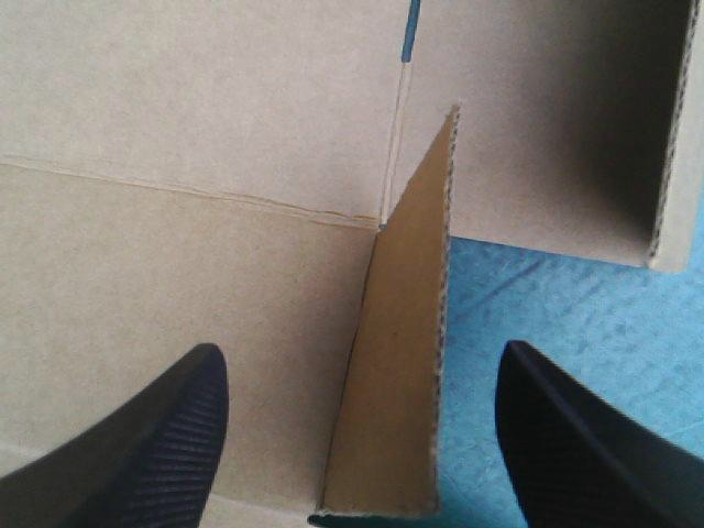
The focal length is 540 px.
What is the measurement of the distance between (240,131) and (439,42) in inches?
3.26

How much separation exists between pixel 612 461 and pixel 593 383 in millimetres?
138

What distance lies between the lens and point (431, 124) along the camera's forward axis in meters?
0.204

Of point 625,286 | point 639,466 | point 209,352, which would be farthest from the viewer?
point 625,286

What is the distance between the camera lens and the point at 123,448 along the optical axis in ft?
0.258

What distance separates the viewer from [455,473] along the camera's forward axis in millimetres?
205

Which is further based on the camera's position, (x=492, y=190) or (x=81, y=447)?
(x=492, y=190)

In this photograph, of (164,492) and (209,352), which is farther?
(209,352)

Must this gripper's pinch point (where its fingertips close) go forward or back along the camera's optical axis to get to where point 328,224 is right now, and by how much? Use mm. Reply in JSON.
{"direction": "forward", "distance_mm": 85}

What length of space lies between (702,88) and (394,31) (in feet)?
0.363

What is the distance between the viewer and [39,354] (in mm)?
219

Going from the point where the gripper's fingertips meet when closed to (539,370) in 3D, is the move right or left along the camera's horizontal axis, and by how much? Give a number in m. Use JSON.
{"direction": "right", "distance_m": 0.034}

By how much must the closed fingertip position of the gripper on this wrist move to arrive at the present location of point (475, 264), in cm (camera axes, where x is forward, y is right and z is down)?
(8.1, 4.5, -2.2)

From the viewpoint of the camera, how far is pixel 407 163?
20.5 centimetres

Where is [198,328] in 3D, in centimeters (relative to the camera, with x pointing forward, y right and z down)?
(21.2, -5.9, 3.5)

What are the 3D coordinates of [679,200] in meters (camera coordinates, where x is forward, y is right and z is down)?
(0.193, 0.116, -0.013)

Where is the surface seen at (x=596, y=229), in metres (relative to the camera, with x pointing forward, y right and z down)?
(0.197, 0.089, -0.003)

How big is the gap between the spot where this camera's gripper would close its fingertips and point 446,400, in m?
0.094

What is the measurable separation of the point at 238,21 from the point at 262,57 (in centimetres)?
1.7

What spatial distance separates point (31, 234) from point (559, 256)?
0.673 ft

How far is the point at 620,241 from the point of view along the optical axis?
0.196 m

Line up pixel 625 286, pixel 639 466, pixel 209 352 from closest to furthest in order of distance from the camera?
1. pixel 639 466
2. pixel 209 352
3. pixel 625 286

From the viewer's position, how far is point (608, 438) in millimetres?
81

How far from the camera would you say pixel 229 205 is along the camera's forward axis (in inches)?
8.34

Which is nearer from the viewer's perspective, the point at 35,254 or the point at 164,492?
the point at 164,492

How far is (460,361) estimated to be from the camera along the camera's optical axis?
0.671ft

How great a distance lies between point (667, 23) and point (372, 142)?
0.369ft
